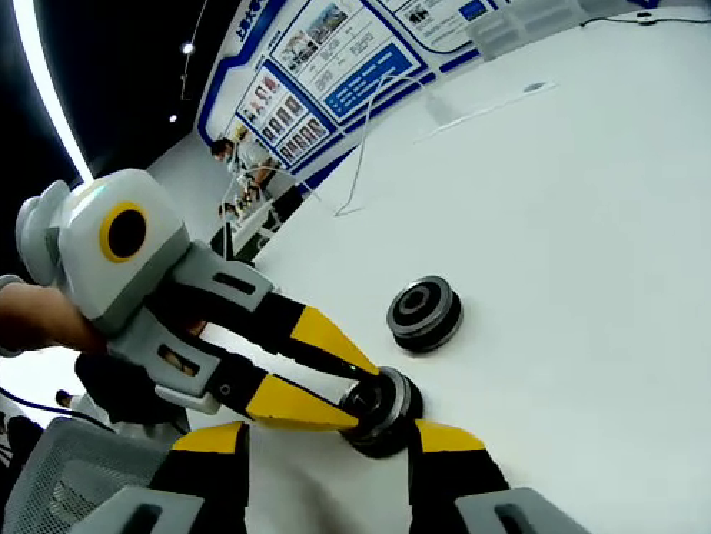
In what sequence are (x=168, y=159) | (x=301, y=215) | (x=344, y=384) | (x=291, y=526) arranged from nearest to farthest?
(x=291, y=526) < (x=344, y=384) < (x=301, y=215) < (x=168, y=159)

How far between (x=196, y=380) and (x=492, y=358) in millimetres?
137

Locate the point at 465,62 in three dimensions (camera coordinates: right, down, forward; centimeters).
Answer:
(79.6, -142.4, 165.5)

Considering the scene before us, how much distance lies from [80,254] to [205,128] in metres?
4.680

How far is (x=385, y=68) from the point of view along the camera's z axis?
78.46 inches

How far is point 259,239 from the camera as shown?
2.189m

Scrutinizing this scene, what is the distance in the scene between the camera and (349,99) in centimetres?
240.3

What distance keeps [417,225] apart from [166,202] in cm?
21.4

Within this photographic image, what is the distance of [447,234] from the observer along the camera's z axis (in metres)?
0.234

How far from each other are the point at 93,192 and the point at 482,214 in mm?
250

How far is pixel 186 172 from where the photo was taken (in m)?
3.799

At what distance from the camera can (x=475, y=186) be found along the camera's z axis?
256 mm

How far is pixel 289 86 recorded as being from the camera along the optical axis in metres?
2.553

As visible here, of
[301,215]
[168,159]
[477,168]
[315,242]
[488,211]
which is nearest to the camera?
[488,211]

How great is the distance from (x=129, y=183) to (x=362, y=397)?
15.4cm

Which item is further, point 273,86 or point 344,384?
point 273,86

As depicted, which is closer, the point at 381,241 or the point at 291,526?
the point at 291,526

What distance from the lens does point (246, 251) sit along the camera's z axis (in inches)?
84.44

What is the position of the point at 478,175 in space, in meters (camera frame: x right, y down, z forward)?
(0.120, -0.089, 0.268)

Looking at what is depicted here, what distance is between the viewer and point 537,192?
18.8 centimetres

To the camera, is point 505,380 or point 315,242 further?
point 315,242

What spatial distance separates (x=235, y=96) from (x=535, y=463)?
3873 millimetres

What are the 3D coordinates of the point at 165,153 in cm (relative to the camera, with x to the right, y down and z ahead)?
(-281.2, -176.0, 367.5)
